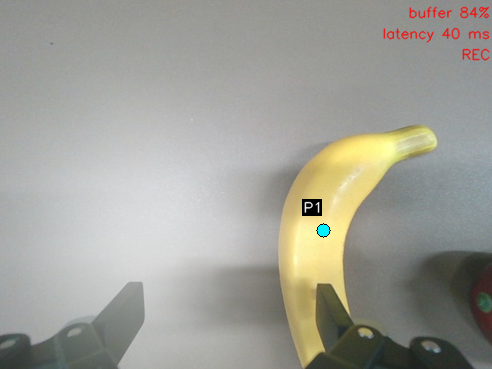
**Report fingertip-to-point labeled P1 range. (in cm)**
Approximately 6.4 cm.

